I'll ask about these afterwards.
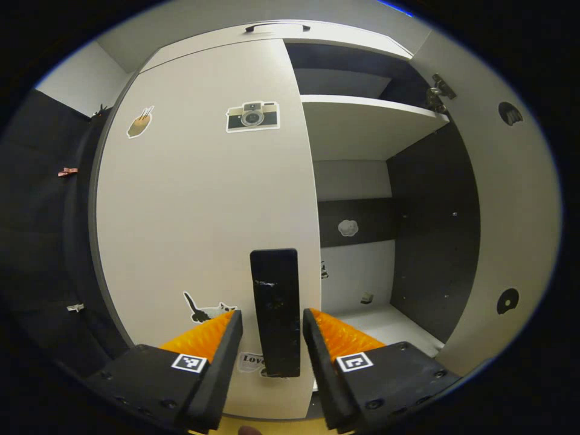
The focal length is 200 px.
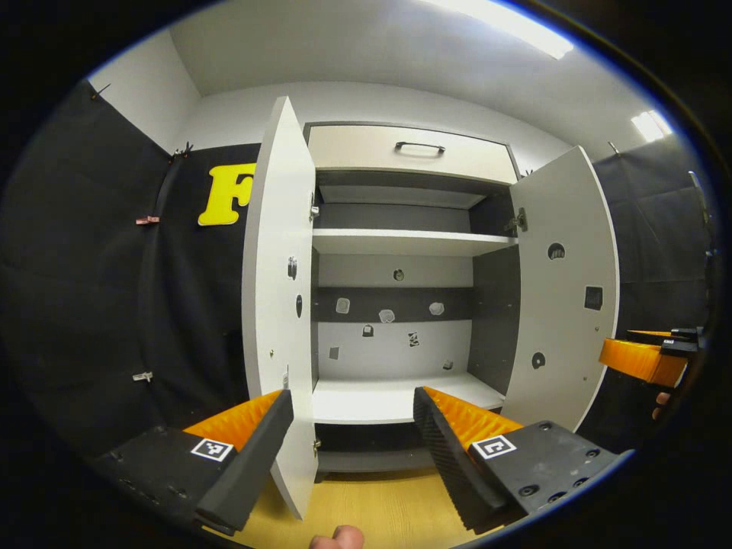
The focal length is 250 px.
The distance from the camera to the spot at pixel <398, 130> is 500 millimeters.
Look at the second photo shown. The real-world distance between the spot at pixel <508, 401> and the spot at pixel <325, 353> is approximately 571 millimeters.
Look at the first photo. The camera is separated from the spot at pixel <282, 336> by 117 millimeters.
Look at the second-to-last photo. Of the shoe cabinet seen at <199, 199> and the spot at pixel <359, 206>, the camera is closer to the shoe cabinet seen at <199, 199>.
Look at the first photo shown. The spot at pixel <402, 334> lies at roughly 298 millimeters from the camera.
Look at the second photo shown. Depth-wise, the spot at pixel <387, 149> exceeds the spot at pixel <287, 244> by 196 millimeters.
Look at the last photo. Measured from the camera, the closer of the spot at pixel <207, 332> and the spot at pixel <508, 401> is the spot at pixel <508, 401>.
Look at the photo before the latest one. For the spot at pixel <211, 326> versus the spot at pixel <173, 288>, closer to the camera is the spot at pixel <211, 326>.
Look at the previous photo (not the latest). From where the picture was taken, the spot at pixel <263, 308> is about 117 millimeters away.
